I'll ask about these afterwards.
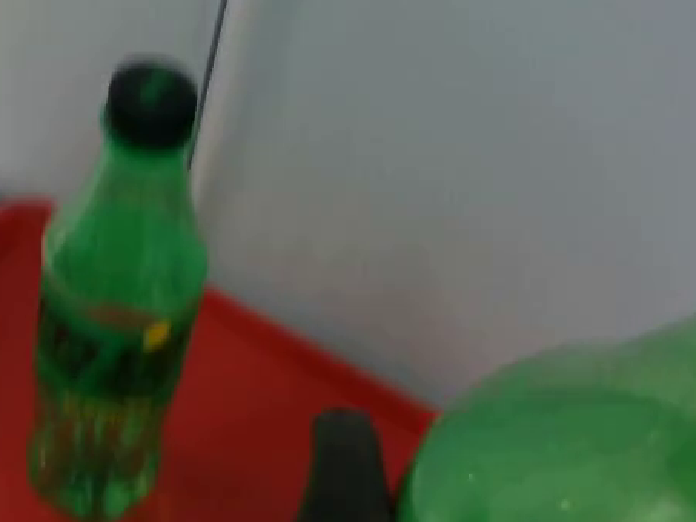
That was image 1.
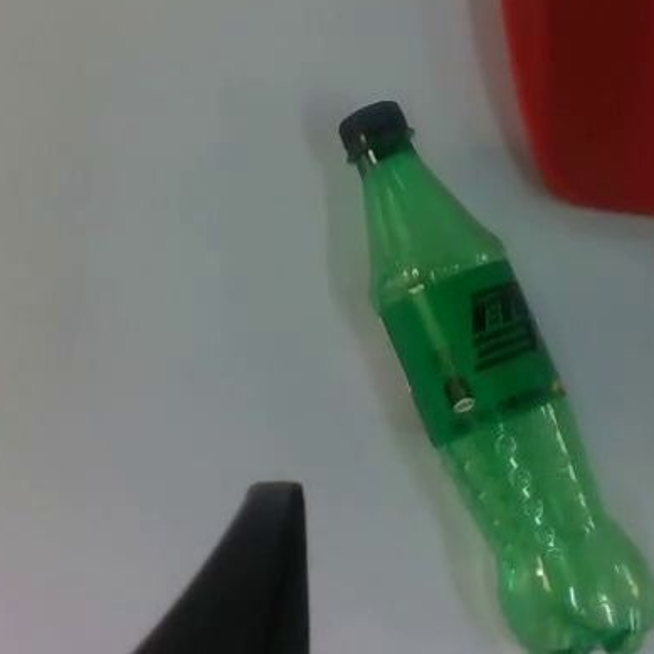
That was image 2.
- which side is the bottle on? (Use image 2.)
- right
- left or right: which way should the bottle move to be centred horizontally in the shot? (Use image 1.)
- right
